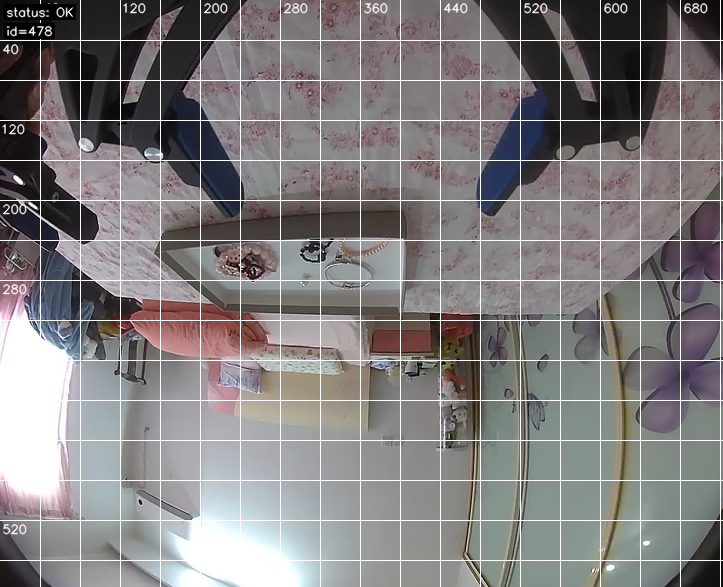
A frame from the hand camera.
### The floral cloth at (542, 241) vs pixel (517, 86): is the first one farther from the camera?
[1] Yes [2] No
[1]

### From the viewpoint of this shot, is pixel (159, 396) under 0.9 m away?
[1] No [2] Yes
[1]

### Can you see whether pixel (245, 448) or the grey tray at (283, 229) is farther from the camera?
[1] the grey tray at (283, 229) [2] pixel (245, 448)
[2]

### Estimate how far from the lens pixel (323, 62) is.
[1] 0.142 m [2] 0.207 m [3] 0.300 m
[1]

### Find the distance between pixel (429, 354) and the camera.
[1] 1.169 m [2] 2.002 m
[2]

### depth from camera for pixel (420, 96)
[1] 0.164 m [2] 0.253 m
[1]

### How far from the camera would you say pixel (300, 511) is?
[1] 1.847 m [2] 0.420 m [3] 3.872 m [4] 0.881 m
[1]

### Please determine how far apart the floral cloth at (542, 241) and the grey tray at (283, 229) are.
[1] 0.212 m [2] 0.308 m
[2]

